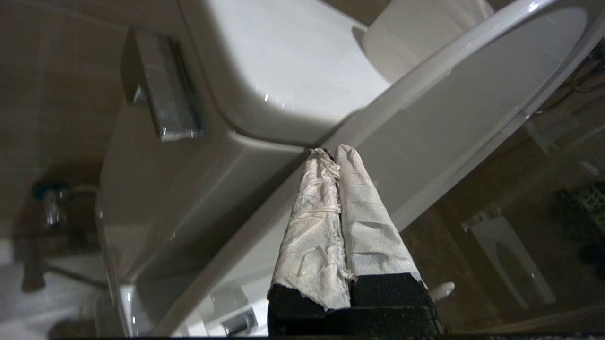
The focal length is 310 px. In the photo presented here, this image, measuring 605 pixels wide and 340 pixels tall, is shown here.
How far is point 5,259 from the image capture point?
608 mm

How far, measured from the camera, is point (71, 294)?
638mm

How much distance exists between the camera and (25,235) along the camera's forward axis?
24.84 inches

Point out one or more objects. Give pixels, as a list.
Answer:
- cistern (283, 62)

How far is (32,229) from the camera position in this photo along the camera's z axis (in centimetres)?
62.2

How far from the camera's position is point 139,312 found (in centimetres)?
34.0

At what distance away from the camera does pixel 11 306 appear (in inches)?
22.85

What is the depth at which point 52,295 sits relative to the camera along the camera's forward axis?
62.0cm

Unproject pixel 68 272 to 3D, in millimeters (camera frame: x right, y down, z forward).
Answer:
(-508, 209, 653)

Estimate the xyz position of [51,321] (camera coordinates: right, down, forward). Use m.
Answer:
(-0.500, 0.287, 0.600)

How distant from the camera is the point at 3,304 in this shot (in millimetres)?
575
